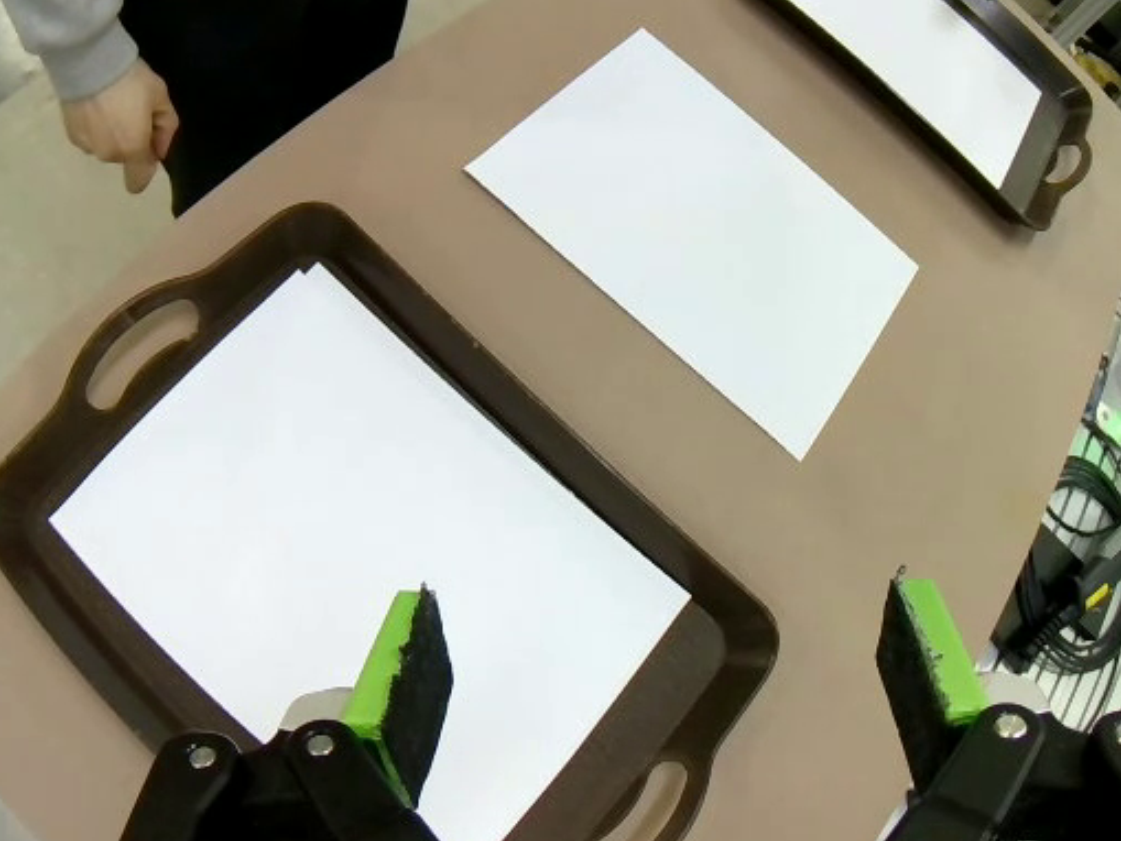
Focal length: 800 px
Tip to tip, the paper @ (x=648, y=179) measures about 29 centimeters.
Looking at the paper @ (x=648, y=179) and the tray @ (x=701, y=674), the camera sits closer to the tray.
